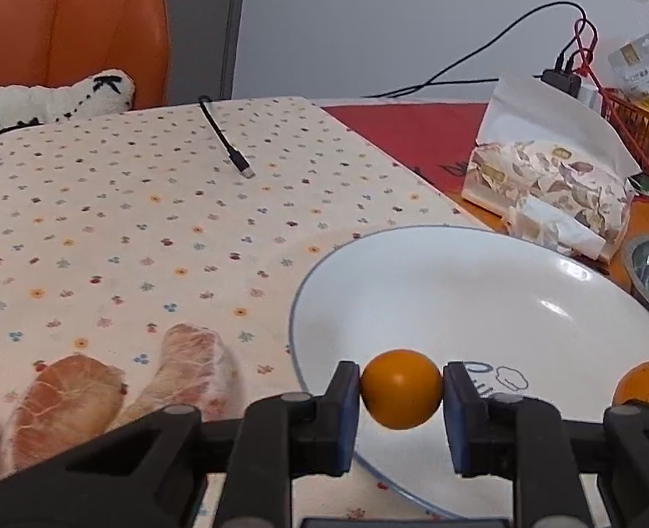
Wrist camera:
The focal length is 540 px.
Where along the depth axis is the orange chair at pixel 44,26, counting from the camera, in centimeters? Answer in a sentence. The estimated depth of the orange chair at pixel 44,26 from the camera is 76.9 cm.
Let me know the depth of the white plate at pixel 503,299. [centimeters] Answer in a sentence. The white plate at pixel 503,299 sits 30.2 cm from the camera.
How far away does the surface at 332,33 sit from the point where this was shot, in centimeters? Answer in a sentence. The surface at 332,33 lies at roughly 131.4 cm from the camera.
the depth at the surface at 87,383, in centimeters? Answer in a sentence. The camera sees the surface at 87,383 at a depth of 21.4 cm.
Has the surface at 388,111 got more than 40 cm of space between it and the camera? yes
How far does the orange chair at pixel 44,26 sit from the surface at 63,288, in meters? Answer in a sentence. Measured point to point, the surface at 63,288 and the orange chair at pixel 44,26 are 0.726 m apart.
